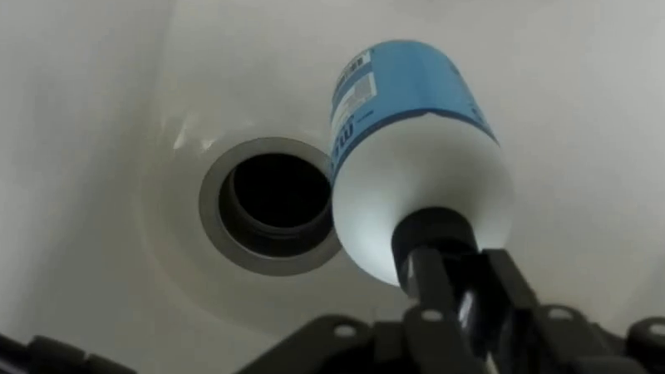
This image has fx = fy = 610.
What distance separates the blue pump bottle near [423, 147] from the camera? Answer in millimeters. 189 millimeters
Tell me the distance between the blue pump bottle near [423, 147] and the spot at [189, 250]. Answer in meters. 0.309 meters
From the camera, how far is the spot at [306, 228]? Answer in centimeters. 47.2 centimeters
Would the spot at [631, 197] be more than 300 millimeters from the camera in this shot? yes
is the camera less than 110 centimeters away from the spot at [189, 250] yes
